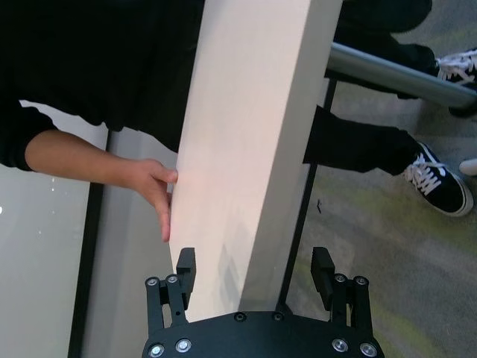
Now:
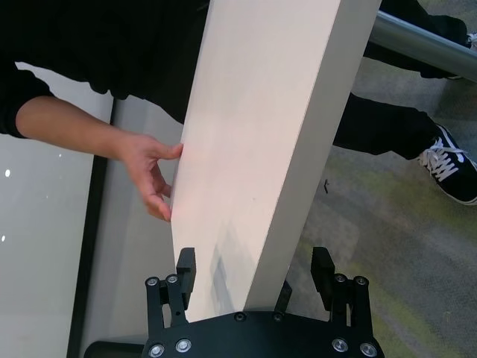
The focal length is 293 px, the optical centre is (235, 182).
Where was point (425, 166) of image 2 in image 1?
[411, 181]
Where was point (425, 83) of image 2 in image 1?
[403, 103]
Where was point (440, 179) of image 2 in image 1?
[425, 193]
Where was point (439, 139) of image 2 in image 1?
[420, 154]
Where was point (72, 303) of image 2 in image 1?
[68, 340]
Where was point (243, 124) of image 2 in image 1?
[231, 149]
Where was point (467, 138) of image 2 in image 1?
[446, 152]
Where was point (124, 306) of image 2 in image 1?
[121, 340]
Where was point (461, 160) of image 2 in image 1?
[443, 174]
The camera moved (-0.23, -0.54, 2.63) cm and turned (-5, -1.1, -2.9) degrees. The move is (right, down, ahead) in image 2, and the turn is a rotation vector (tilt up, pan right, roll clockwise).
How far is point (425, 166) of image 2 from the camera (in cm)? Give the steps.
Same point in image 1: (411, 181)
Lens distortion: small
Without the rotation = (411, 181) rotated by (5, 1.1, 2.9) degrees = (420, 164)
Parallax in x = 420 - 425 = -5 px, too small to triangulate
Depth by eye ≈ 84.9 cm
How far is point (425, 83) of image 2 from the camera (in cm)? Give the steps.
Same point in image 1: (403, 103)
Lens distortion: small
Without the rotation = (403, 103) rotated by (5, 1.1, 2.9) degrees = (420, 83)
Parallax in x = 420 - 425 = -5 px, too small to triangulate
Depth by eye ≈ 97.3 cm
